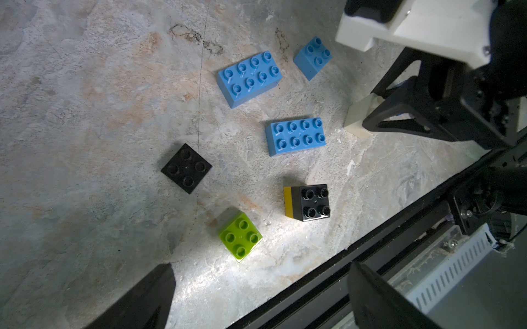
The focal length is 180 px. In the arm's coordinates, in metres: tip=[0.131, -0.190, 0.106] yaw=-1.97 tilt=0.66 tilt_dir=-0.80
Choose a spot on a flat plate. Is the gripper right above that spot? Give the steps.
Flat plate: pixel (187, 168)
Where the gripper would land: (235, 237)
Offset right in the picture ≈ -0.045 m
Offset up in the picture ≈ 0.058 m
Picture right, in the arm's axes = (cos(yaw), sin(yaw)) = (cos(-1.97), sin(-1.97)) = (-0.389, -0.921)
Picture up, in the arm's axes = (-sin(yaw), cos(yaw)) = (0.921, -0.389)
Move = offset right × picture right + offset up × picture up = -0.045 × (-0.389, -0.921) + 0.058 × (0.921, -0.389) = (0.071, 0.019) m
Goal = tip + move = (0.131, -0.190) + (0.071, 0.019) = (0.202, -0.171) m
Length of the move = √(0.071² + 0.019²) = 0.073 m
Lined up (within 0.02 m)? 0.073 ≥ 0.02, so no
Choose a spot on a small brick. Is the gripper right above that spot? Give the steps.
Small brick: pixel (240, 237)
Where the gripper would land: (235, 237)
Offset right in the picture ≈ 0.005 m
Offset up in the picture ≈ -0.001 m
Picture right, in the arm's axes = (cos(yaw), sin(yaw)) = (cos(-1.97), sin(-1.97)) = (-0.389, -0.921)
Picture up, in the arm's axes = (-sin(yaw), cos(yaw)) = (0.921, -0.389)
Move = offset right × picture right + offset up × picture up = 0.005 × (-0.389, -0.921) + (-0.001) × (0.921, -0.389) = (-0.003, -0.004) m
Goal = tip + move = (0.131, -0.190) + (-0.003, -0.004) = (0.128, -0.194) m
Length of the move = √((-0.003)² + (-0.004)²) = 0.005 m
Lined up (within 0.02 m)? 0.005 < 0.02, so yes
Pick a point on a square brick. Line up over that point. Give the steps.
Square brick: pixel (312, 58)
Where the gripper would land: (235, 237)
Offset right in the picture ≈ 0.090 m
Offset up in the picture ≈ 0.186 m
Picture right, in the arm's axes = (cos(yaw), sin(yaw)) = (cos(-1.97), sin(-1.97)) = (-0.389, -0.921)
Picture up, in the arm's axes = (-sin(yaw), cos(yaw)) = (0.921, -0.389)
Move = offset right × picture right + offset up × picture up = 0.090 × (-0.389, -0.921) + 0.186 × (0.921, -0.389) = (0.136, -0.155) m
Goal = tip + move = (0.131, -0.190) + (0.136, -0.155) = (0.267, -0.345) m
Length of the move = √(0.136² + (-0.155)²) = 0.206 m
Lined up already (within 0.02 m)? 0.206 ≥ 0.02, so no
